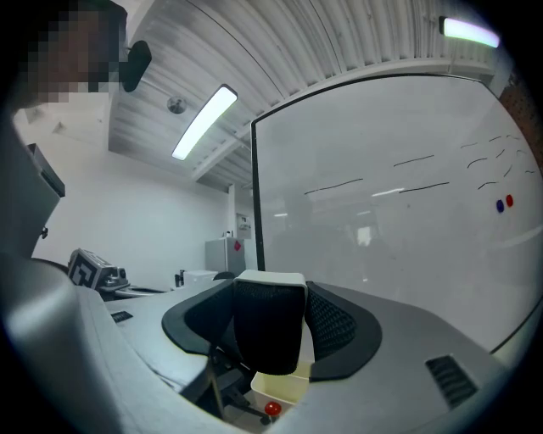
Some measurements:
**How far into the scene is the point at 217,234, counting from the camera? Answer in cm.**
approximately 276.8 cm

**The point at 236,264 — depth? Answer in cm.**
approximately 226.7 cm

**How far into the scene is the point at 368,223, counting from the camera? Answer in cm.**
approximately 21.5 cm

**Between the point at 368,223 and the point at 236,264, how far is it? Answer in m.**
approximately 2.387 m

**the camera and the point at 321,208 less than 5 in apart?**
no

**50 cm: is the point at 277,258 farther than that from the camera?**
no

